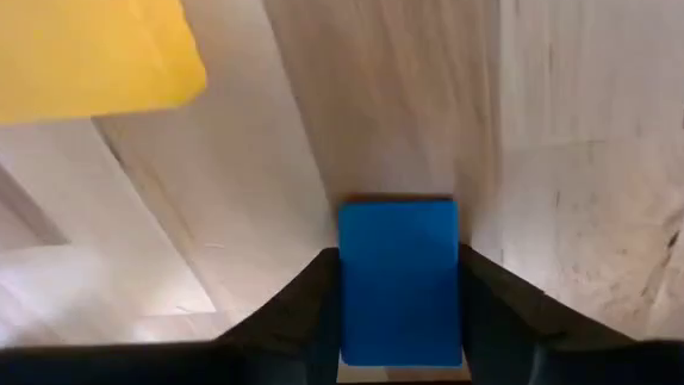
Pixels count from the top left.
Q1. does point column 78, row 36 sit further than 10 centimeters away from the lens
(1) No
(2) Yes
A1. (1) No

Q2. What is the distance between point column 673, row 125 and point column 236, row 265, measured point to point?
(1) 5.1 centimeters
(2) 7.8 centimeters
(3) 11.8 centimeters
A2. (3) 11.8 centimeters

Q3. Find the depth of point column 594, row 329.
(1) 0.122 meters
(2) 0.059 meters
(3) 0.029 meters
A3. (2) 0.059 meters

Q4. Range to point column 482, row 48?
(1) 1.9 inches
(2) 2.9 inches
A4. (2) 2.9 inches

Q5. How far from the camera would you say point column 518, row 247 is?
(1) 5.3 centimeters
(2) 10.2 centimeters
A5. (2) 10.2 centimeters

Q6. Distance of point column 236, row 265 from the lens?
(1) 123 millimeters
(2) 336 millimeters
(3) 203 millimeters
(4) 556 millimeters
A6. (1) 123 millimeters

